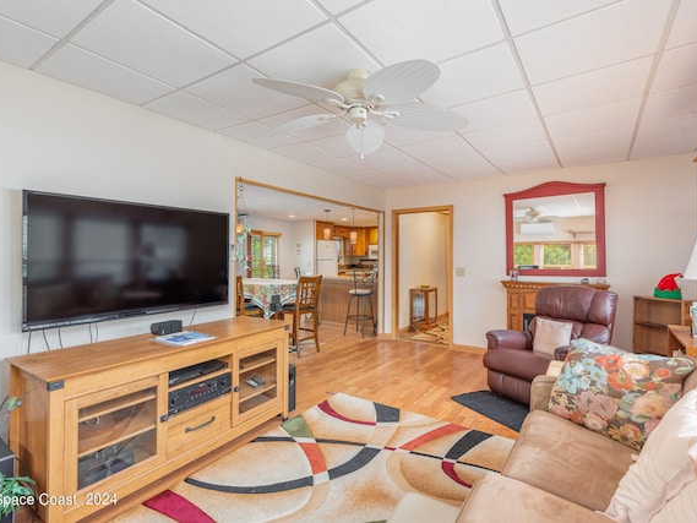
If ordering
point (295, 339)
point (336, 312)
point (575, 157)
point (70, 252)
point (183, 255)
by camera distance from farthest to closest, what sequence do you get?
point (336, 312) → point (295, 339) → point (575, 157) → point (183, 255) → point (70, 252)

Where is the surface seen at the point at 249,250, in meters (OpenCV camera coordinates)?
(-2.52, -0.28, 8.82)

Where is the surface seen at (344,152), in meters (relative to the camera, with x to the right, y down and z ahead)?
(-0.04, -1.14, 3.69)

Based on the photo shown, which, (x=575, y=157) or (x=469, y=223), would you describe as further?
(x=469, y=223)

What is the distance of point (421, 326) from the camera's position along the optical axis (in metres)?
6.51

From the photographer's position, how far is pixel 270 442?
2416mm

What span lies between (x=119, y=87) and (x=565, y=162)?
4.39m

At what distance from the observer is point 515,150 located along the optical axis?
3.61 m

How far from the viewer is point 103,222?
2150 mm

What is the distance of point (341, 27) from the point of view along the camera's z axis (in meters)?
1.69

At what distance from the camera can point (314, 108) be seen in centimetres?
260

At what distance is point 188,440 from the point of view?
6.79 feet

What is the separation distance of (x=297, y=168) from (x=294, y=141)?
2.33 feet

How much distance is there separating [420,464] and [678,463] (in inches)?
55.8

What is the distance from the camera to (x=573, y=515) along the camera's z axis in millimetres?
1125

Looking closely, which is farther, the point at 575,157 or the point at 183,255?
the point at 575,157

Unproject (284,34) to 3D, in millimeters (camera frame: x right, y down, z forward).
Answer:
(-319, -1124, 1742)

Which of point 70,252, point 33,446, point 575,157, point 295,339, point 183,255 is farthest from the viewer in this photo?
point 295,339

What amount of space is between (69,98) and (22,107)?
0.85 ft

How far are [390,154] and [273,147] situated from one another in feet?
4.00

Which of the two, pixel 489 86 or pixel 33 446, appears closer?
pixel 33 446

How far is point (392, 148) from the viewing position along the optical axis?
11.7 feet

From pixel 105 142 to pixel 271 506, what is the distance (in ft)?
8.15
